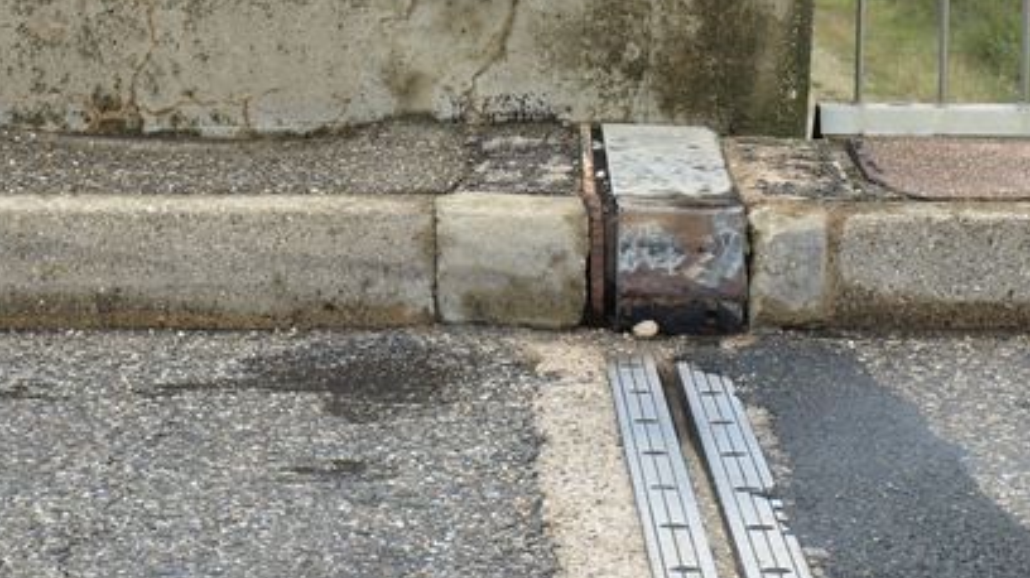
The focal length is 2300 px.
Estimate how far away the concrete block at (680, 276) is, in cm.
432.0
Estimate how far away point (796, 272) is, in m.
4.320
